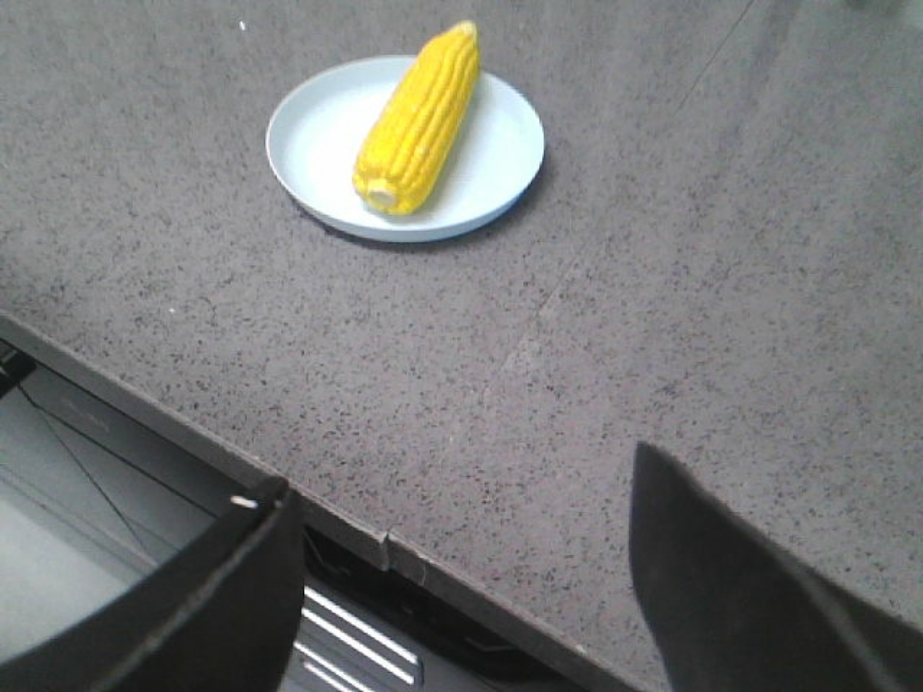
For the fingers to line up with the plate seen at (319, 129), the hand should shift 10.3 cm left.
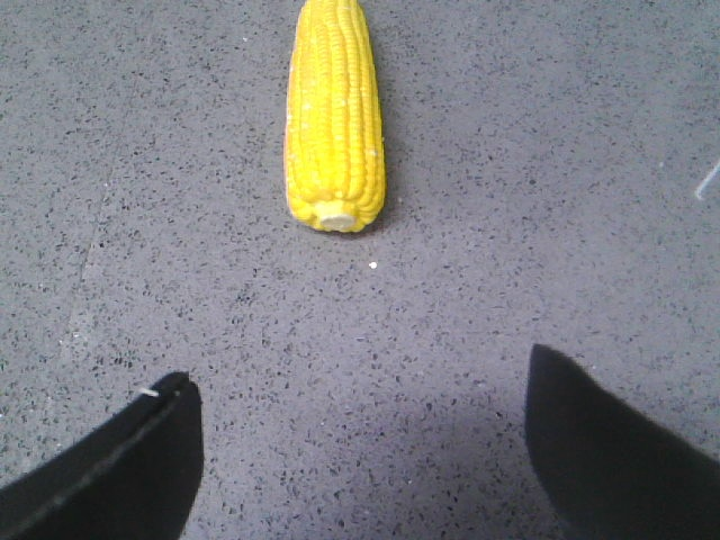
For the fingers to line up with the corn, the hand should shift 1.6 cm left.
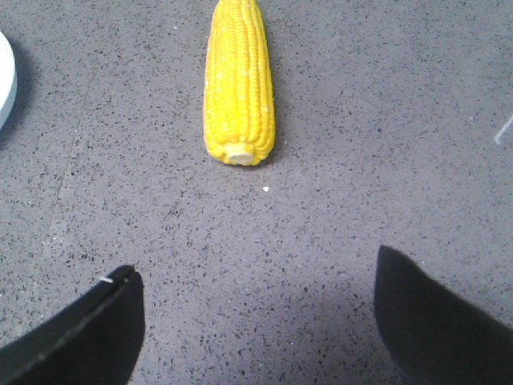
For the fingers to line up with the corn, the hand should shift 1.5 cm left.
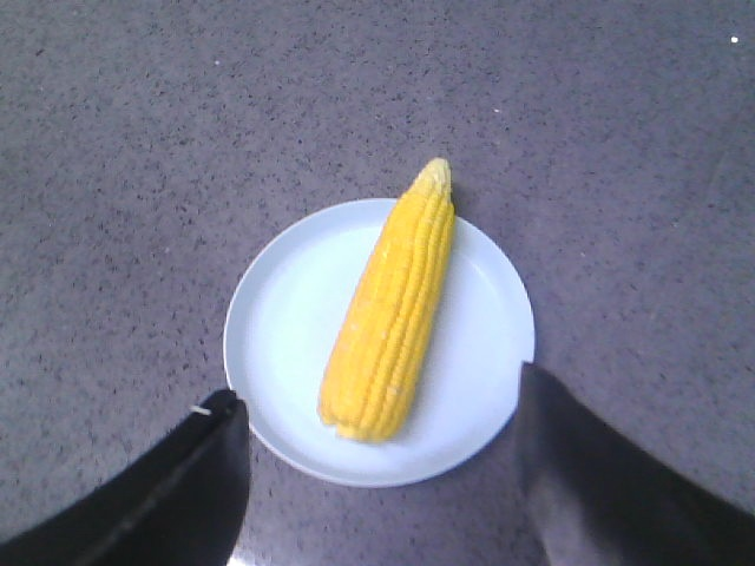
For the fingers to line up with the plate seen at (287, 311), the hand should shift 6.0 cm left.
